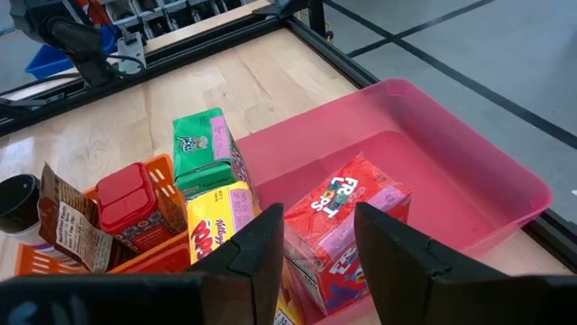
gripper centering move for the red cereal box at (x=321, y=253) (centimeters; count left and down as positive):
(-0.4, +3.5)
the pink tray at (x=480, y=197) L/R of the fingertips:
right
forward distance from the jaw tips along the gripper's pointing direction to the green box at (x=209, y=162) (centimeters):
9.1
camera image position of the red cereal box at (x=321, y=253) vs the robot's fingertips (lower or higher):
lower
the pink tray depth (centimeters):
26.8
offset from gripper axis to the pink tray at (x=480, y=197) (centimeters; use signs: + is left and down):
(-16.4, +6.7)
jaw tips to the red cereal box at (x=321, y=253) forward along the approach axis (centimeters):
2.2
